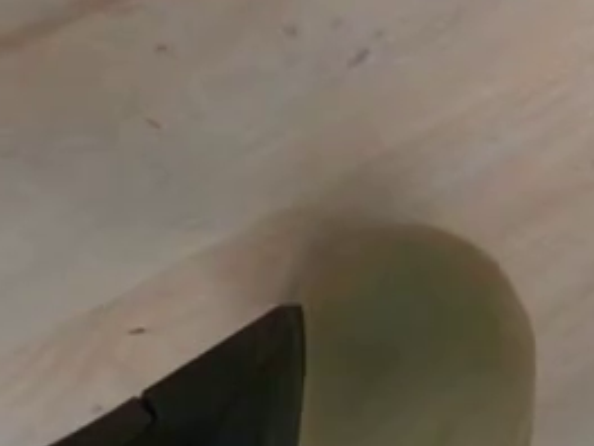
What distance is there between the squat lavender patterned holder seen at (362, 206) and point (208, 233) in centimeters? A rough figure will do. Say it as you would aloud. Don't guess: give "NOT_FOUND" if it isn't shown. NOT_FOUND
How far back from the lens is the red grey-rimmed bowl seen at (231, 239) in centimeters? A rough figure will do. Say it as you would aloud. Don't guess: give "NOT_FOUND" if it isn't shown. NOT_FOUND
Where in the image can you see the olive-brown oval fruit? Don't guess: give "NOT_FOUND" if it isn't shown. (415, 395)
